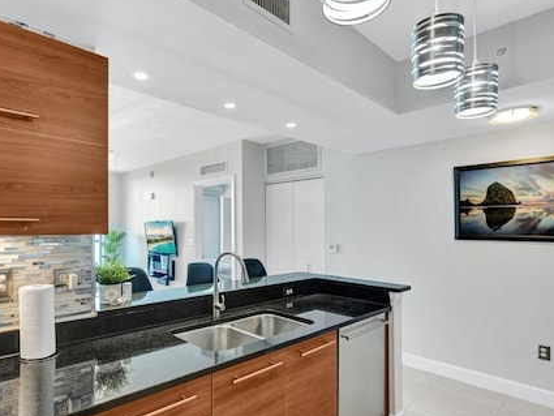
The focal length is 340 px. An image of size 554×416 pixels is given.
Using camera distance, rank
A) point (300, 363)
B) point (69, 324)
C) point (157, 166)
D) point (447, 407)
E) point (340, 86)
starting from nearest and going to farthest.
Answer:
point (69, 324)
point (300, 363)
point (340, 86)
point (447, 407)
point (157, 166)

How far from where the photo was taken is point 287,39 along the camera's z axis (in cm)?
193

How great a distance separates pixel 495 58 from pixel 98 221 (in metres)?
2.73

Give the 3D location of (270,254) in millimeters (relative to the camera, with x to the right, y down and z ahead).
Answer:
(-141, 763, 5481)

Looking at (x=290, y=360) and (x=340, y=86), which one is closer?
(x=290, y=360)

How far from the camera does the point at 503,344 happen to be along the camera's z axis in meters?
3.38

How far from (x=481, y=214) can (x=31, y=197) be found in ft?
12.0

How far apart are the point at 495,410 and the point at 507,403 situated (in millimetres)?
221

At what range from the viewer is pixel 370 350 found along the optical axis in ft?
7.75

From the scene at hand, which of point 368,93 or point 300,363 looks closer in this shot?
point 300,363

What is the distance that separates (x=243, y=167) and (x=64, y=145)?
392cm

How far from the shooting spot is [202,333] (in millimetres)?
1967

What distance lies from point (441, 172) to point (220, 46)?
9.32ft

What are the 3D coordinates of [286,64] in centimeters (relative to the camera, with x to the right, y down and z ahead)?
(3, -80, 201)

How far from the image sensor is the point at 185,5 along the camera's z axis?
1471 mm

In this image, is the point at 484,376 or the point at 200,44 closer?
the point at 200,44

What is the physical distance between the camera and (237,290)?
232 cm

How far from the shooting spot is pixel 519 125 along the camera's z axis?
337 centimetres

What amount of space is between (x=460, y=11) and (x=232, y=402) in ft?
8.83

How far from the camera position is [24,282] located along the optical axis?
1.43m

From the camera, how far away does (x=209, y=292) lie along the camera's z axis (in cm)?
221

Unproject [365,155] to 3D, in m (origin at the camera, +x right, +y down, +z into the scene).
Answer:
(1.02, -0.61, 4.34)

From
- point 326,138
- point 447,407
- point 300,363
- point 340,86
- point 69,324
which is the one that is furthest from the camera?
point 326,138
